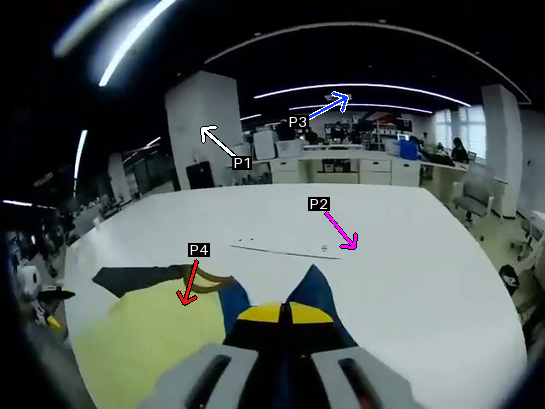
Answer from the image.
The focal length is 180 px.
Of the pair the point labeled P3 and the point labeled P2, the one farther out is the point labeled P3.
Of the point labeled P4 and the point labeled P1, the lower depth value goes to the point labeled P4.
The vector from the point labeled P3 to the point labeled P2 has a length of 6.38m.
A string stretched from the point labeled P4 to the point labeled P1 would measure 2.89m.
